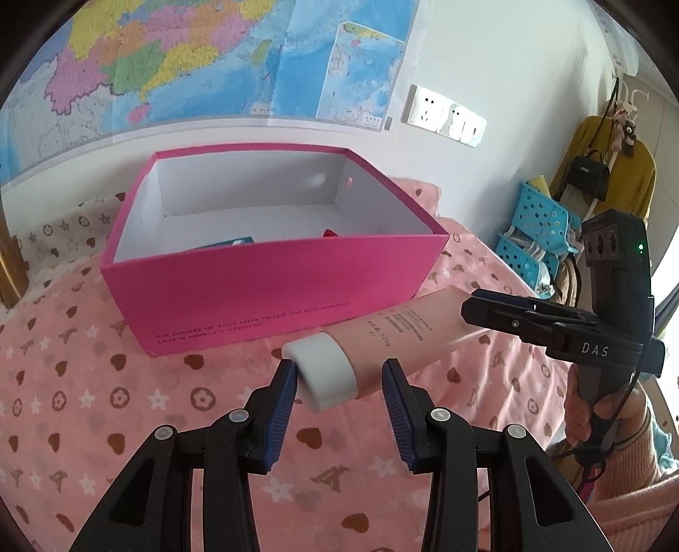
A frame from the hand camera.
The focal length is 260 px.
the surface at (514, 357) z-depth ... 26 cm
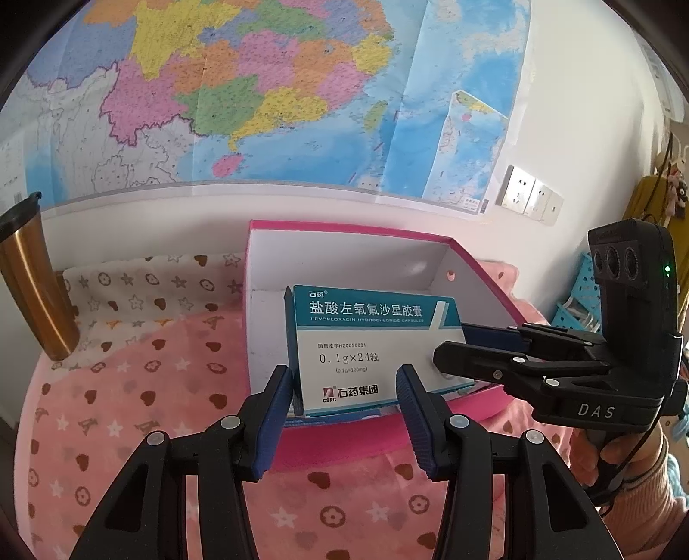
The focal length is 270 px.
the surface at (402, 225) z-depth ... 39 cm
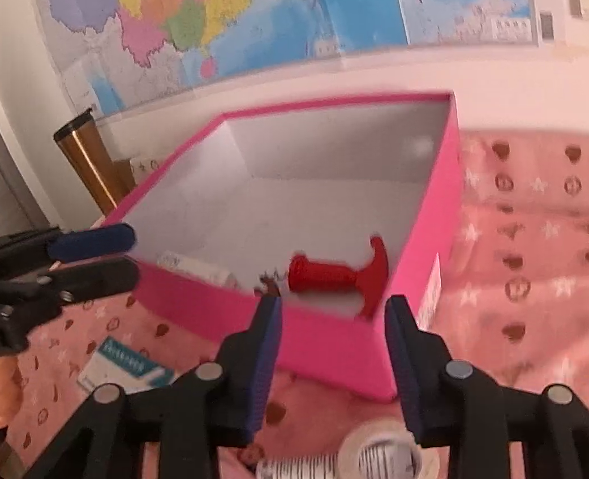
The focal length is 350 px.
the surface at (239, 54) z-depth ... 39 cm
